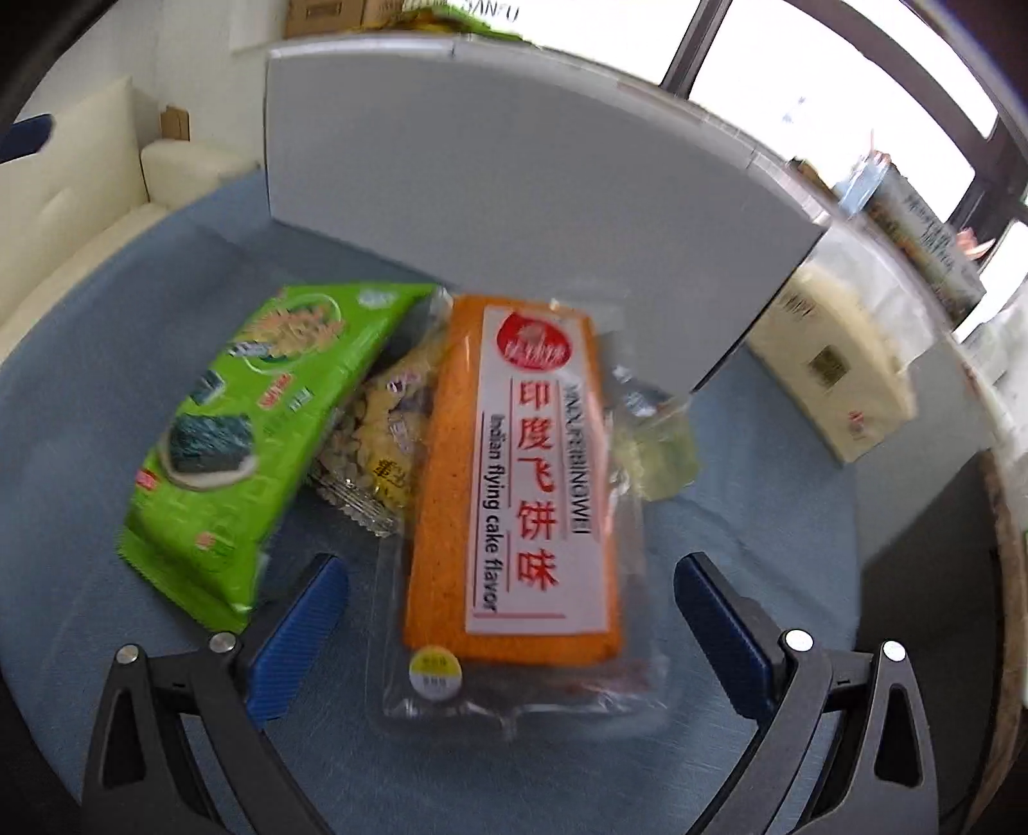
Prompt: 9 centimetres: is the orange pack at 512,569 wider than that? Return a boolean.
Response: false

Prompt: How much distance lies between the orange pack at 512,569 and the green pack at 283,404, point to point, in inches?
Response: 3.3 inches

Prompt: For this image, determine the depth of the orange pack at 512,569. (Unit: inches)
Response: 3.7 inches

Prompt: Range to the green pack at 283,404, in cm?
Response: 10.9 centimetres

